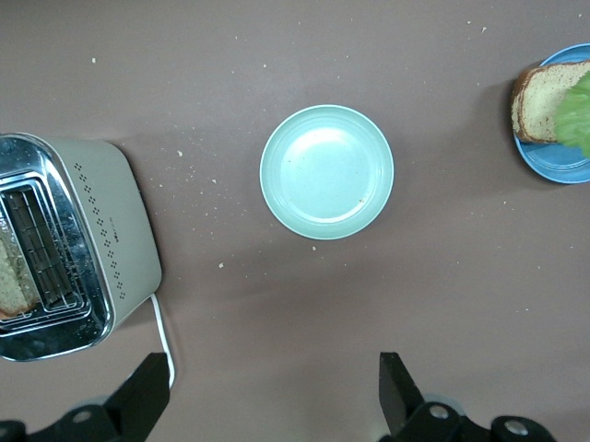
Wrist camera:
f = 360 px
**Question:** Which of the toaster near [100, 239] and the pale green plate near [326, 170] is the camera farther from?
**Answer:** pale green plate

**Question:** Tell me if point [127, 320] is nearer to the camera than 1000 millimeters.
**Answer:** Yes.

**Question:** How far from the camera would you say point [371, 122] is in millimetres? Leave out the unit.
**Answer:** 539

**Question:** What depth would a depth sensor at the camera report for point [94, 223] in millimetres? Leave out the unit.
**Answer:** 399

